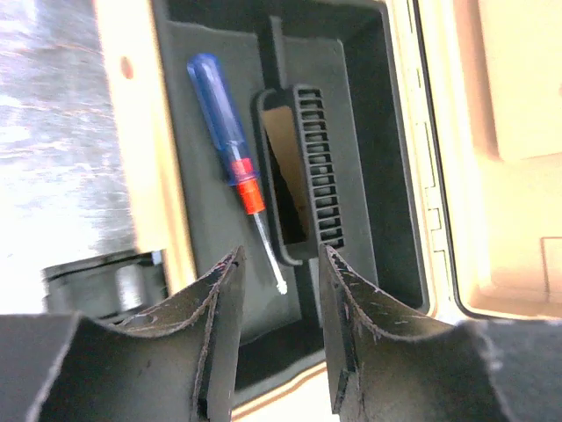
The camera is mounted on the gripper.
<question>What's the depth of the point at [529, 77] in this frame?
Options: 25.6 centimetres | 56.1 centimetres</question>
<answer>25.6 centimetres</answer>
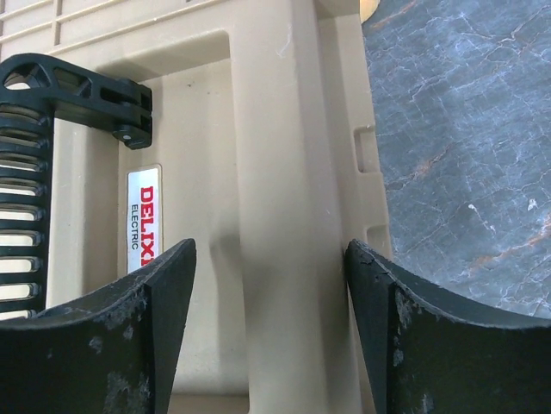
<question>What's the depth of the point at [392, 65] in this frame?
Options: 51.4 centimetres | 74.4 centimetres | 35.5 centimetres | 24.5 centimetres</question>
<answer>35.5 centimetres</answer>
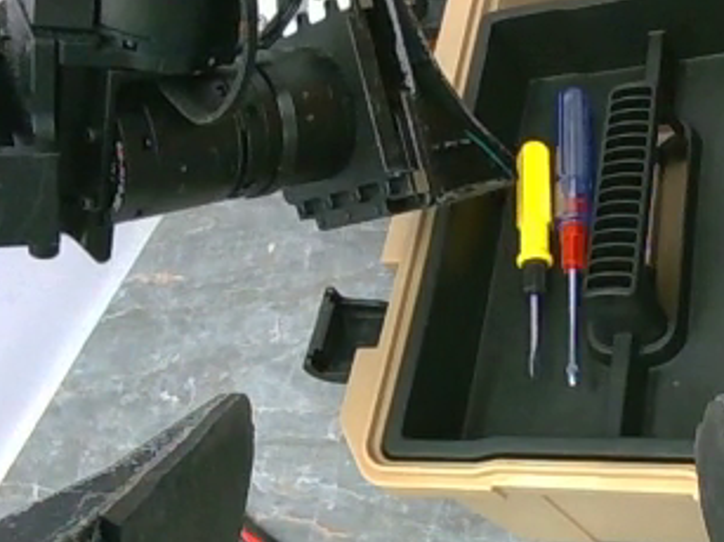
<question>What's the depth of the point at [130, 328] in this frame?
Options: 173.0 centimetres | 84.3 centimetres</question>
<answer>84.3 centimetres</answer>
